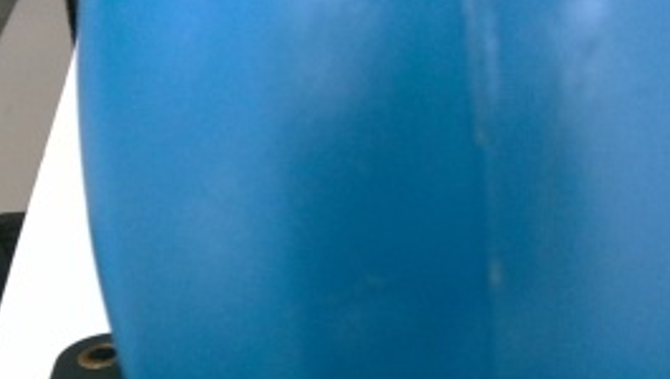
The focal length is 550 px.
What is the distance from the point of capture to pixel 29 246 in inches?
11.51

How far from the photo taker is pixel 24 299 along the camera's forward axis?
276 mm

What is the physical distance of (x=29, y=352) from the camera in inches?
10.28

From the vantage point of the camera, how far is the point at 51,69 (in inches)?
49.07

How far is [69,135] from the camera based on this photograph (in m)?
0.332

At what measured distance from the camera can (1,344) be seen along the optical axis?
264 millimetres

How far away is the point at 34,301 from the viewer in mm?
275

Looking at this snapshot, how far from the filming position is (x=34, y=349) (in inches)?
10.30
